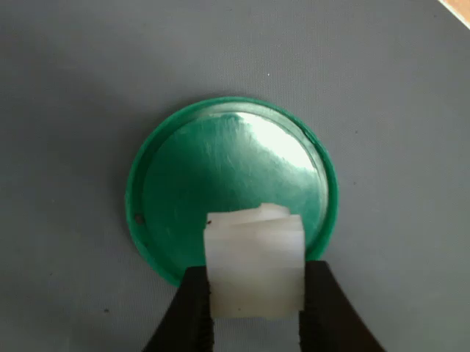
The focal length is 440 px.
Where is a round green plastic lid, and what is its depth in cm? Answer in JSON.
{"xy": [225, 154], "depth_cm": 18.5}
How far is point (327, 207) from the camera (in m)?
0.19
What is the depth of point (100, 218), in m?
0.19
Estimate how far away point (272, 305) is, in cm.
12.5
